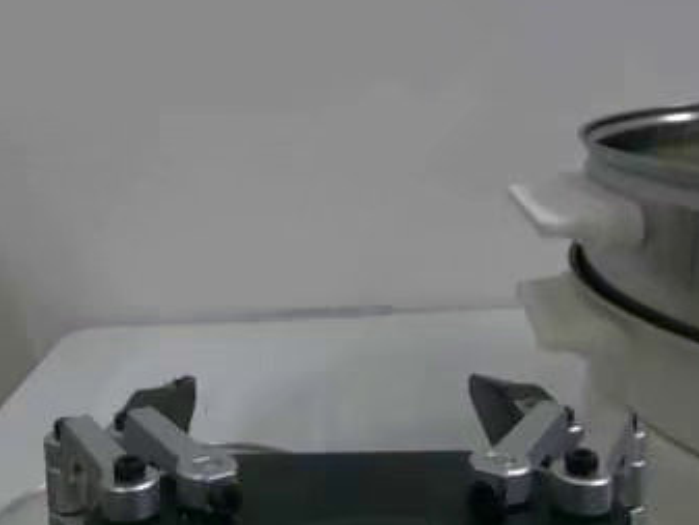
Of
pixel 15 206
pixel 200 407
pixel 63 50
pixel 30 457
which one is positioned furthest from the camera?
pixel 15 206

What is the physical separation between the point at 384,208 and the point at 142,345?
275mm

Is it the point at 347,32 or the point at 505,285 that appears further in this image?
the point at 505,285

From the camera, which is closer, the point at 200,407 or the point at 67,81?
the point at 200,407

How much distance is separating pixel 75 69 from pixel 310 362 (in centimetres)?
35.9

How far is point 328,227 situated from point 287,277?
69 mm

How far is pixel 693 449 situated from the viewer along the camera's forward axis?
1.032 ft

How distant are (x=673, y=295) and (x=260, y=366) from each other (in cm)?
39.2

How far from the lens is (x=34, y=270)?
0.697 metres

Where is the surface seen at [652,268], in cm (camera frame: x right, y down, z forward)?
(13.2, 0.2, 30.9)

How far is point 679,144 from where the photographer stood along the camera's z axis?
0.447 metres

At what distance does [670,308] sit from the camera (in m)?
0.304

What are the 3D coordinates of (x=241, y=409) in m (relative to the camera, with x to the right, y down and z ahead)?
(-0.088, 0.117, 0.547)

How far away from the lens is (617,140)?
417 millimetres

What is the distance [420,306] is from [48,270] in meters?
0.392

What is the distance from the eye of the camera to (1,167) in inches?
26.02

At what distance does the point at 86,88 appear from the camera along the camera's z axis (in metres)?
0.639

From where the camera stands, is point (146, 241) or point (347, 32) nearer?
point (347, 32)

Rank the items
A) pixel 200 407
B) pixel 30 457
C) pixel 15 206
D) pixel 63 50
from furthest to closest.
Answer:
pixel 15 206 → pixel 63 50 → pixel 200 407 → pixel 30 457

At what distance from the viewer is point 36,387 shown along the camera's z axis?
59.1cm

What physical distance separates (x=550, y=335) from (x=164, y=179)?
0.448 meters

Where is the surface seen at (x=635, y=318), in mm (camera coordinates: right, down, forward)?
(128, 25, 318)

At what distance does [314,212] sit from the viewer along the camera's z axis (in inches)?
27.00
